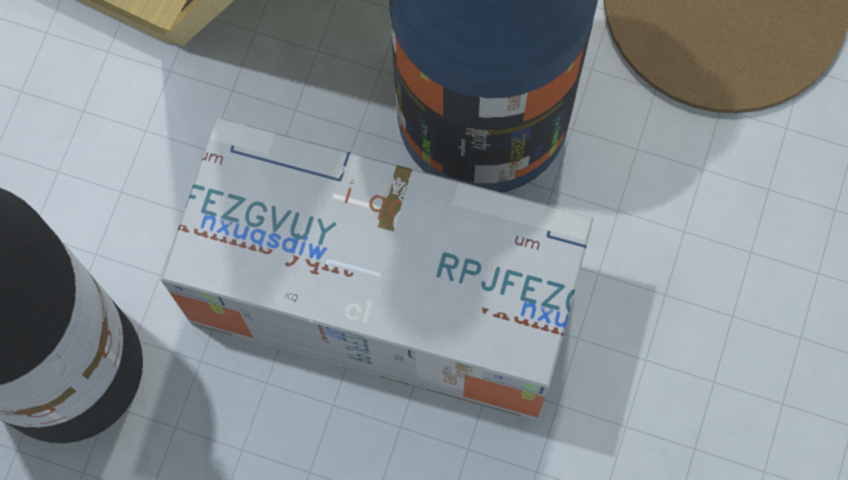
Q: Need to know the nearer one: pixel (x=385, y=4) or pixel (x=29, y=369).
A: pixel (x=29, y=369)
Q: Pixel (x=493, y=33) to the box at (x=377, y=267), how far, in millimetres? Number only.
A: 97
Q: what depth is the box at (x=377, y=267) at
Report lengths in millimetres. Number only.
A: 535
